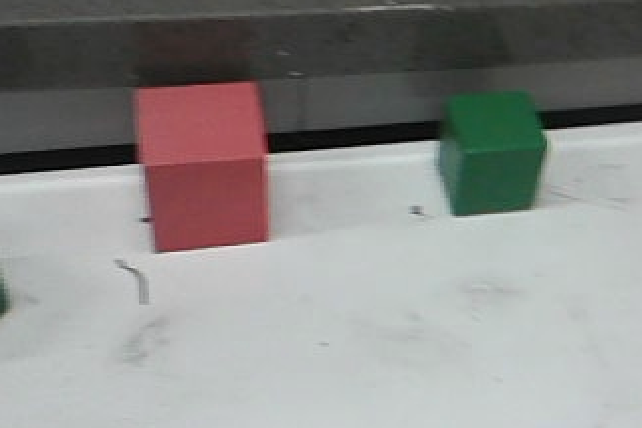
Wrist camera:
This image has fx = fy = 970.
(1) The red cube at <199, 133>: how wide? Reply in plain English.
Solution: Side to side, the width of the red cube at <199, 133> is about 5.5 cm.
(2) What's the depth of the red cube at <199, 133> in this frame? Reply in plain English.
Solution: The z-distance from the camera to the red cube at <199, 133> is 47.9 cm.
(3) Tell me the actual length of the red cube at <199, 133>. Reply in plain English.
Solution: The estimate for the length of the red cube at <199, 133> is 8.2 cm.
